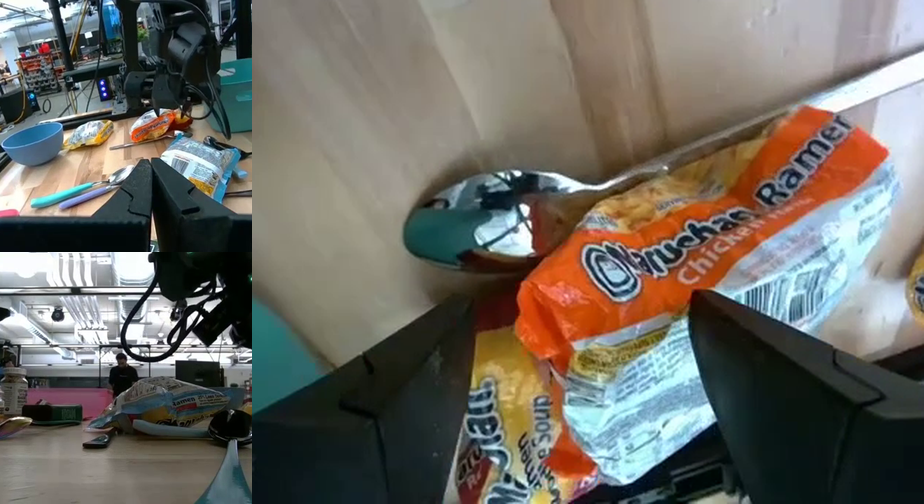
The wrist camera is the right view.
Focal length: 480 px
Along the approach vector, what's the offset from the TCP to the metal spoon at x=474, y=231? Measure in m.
0.051
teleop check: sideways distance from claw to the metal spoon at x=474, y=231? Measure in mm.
35 to the left
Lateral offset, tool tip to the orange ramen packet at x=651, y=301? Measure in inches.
0.6 to the right
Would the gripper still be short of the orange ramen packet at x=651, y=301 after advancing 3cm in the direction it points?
No
